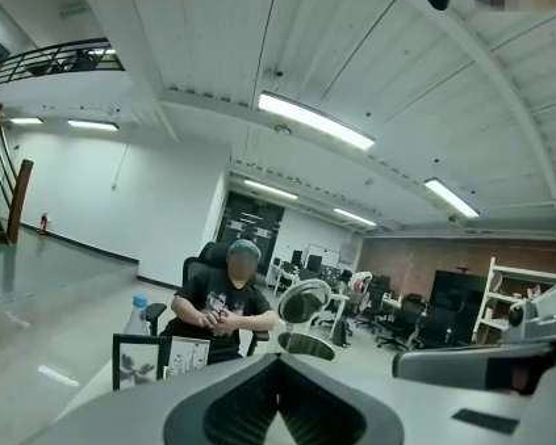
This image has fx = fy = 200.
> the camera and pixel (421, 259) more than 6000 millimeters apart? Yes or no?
no
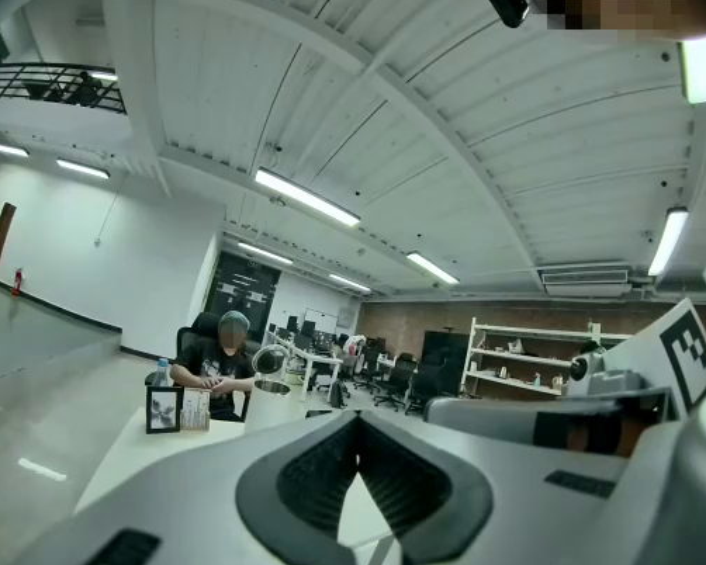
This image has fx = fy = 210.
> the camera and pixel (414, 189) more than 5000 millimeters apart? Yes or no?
no
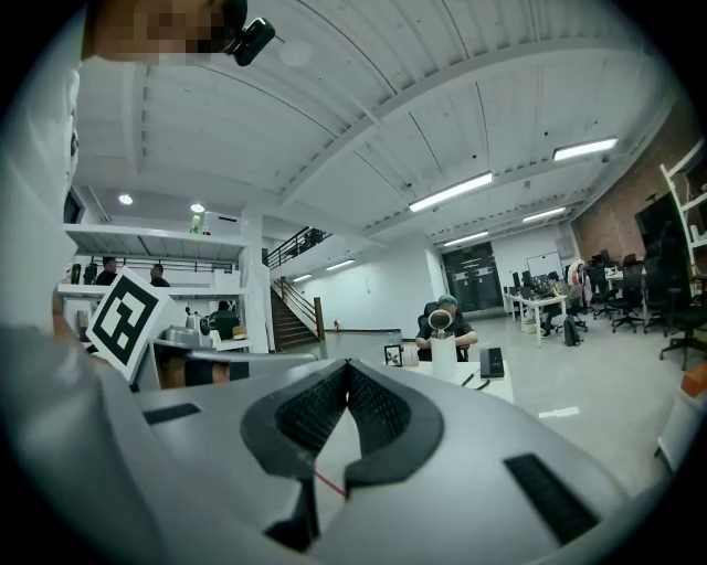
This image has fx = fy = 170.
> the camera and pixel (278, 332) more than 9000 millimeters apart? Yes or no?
no
